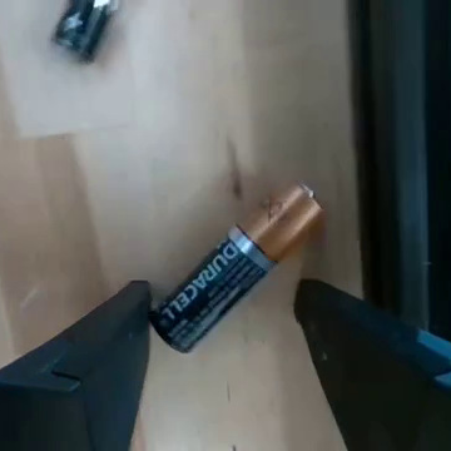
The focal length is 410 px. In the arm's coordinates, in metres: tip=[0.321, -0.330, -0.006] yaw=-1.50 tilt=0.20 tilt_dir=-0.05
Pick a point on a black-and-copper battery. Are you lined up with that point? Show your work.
Black-and-copper battery: pixel (232, 268)
Where the gripper would land: (234, 295)
Offset right in the image ≈ -0.002 m
Offset up in the image ≈ 0.011 m
Image right, in the arm's axes = (cos(yaw), sin(yaw)) = (cos(-1.50), sin(-1.50)) = (0.071, -0.997)
Image up, in the arm's axes = (-sin(yaw), cos(yaw)) = (0.997, 0.071)
Move = offset right · image right + offset up · image up = -0.002 · (0.071, -0.997) + 0.011 · (0.997, 0.071) = (0.011, 0.003) m
New position = tip + move = (0.321, -0.330) + (0.011, 0.003) = (0.332, -0.327) m
Length of the move = √(0.011² + 0.003²) = 0.011 m
Lined up (within 0.02 m)? 0.011 < 0.02, so yes
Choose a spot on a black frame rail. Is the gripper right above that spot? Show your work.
Black frame rail: pixel (401, 164)
Where the gripper would land: (234, 295)
Offset right in the image ≈ 0.035 m
Offset up in the image ≈ 0.035 m
Image right, in the arm's axes = (cos(yaw), sin(yaw)) = (cos(-1.50), sin(-1.50)) = (0.071, -0.997)
Image up, in the arm's axes = (-sin(yaw), cos(yaw)) = (0.997, 0.071)
Move = offset right · image right + offset up · image up = 0.035 · (0.071, -0.997) + 0.035 · (0.997, 0.071) = (0.037, -0.032) m
New position = tip + move = (0.321, -0.330) + (0.037, -0.032) = (0.358, -0.362) m
Length of the move = √(0.037² + (-0.032)²) = 0.049 m
Lined up (within 0.02 m)? 0.049 ≥ 0.02, so no
